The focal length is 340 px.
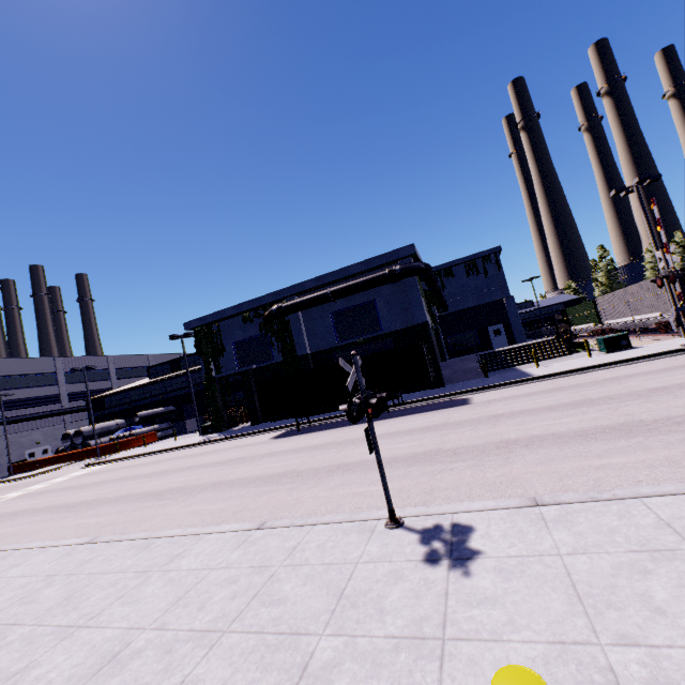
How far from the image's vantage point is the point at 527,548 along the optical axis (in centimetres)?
418

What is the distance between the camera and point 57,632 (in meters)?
4.79

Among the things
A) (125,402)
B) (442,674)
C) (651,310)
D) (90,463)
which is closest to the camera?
(442,674)

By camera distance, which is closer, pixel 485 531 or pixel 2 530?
pixel 485 531

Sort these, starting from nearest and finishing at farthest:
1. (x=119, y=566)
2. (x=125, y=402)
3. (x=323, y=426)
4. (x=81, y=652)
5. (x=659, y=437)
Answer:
1. (x=81, y=652)
2. (x=119, y=566)
3. (x=659, y=437)
4. (x=323, y=426)
5. (x=125, y=402)

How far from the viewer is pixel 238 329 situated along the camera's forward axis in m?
31.3

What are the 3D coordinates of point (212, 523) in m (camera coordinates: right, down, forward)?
(-3.21, 4.48, 8.45)

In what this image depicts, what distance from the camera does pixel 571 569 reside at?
3646mm

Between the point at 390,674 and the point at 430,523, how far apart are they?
261 centimetres

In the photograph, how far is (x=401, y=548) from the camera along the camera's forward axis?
484 centimetres

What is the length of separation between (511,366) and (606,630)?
27.6m

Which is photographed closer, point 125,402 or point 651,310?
point 651,310

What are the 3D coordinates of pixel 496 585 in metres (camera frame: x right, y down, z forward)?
(1.65, 2.61, 3.67)

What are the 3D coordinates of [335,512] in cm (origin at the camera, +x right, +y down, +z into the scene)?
(-15, 365, 738)

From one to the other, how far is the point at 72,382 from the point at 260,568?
205ft

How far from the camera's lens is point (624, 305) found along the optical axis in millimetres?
28391

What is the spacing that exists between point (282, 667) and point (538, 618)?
8.03 feet

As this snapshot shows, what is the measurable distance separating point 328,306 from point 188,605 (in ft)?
80.7

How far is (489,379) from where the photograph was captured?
74.8 ft

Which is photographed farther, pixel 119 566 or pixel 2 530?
pixel 2 530

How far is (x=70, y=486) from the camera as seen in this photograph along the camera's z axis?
2109 centimetres

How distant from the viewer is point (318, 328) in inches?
1128

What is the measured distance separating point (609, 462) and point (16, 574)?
41.1 feet
